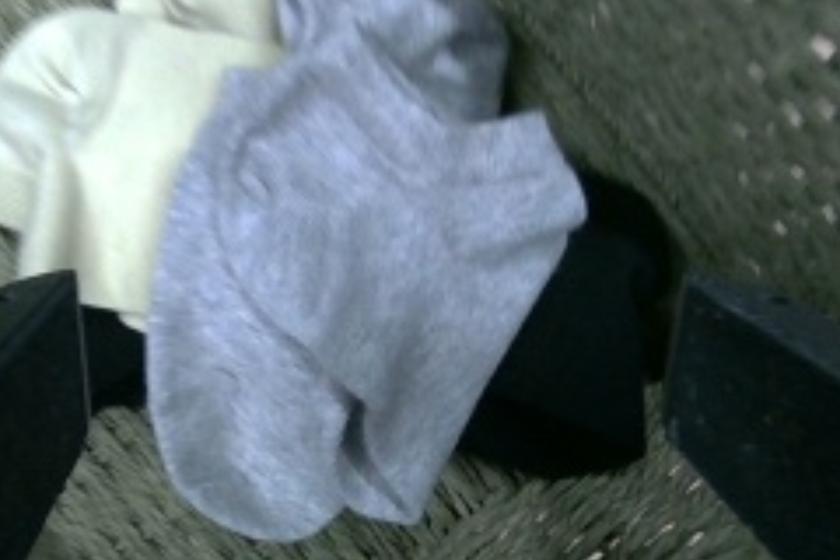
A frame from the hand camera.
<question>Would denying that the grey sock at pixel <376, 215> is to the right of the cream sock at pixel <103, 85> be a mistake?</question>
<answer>yes</answer>
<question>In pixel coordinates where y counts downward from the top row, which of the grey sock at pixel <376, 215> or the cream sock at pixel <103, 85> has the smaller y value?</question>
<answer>the cream sock</answer>
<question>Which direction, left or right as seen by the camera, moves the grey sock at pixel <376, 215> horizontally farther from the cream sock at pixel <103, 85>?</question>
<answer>right</answer>
